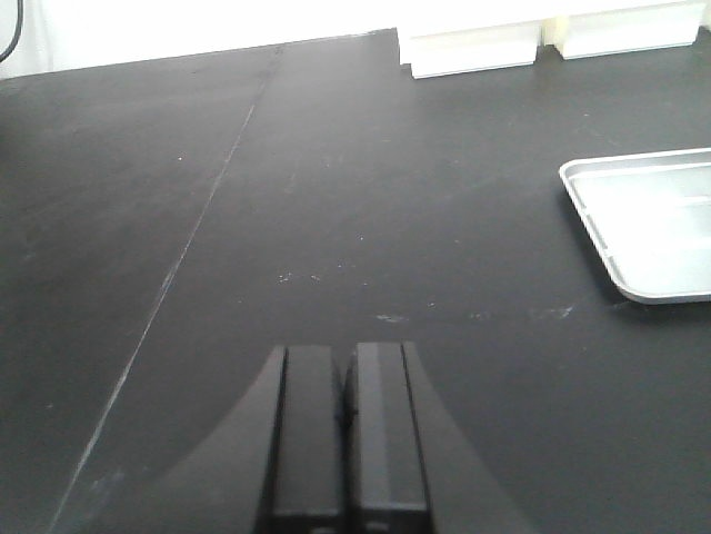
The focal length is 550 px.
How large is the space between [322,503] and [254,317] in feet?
0.849

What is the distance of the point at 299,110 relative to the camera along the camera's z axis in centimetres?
58.5

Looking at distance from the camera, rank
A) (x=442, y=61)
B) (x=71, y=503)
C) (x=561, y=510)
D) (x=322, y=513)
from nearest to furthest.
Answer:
(x=322, y=513), (x=561, y=510), (x=71, y=503), (x=442, y=61)

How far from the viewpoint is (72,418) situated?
28.4 centimetres

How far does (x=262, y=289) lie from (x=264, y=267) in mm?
23

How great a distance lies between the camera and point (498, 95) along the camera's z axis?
21.10 inches

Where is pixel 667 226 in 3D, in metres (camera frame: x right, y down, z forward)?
(0.192, -0.010, 0.329)

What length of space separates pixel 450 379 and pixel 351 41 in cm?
60.8

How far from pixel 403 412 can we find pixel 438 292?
235 mm

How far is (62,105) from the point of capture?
723 millimetres

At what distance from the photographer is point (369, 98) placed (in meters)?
0.582

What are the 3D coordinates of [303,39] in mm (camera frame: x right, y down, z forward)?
(-58, -296, 801)

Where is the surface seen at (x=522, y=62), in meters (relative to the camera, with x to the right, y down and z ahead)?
(0.190, -0.191, 0.585)

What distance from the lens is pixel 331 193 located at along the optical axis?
0.432 metres

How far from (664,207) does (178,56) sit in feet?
2.330

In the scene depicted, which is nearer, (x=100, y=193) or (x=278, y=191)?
(x=278, y=191)

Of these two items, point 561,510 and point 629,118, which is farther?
point 629,118

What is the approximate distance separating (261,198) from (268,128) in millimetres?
141

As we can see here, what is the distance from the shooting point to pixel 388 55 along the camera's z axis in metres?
0.691

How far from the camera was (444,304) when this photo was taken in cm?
31.1

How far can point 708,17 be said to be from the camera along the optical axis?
561 millimetres

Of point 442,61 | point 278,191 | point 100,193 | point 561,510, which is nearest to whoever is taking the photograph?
point 561,510

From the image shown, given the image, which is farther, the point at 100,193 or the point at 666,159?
the point at 100,193
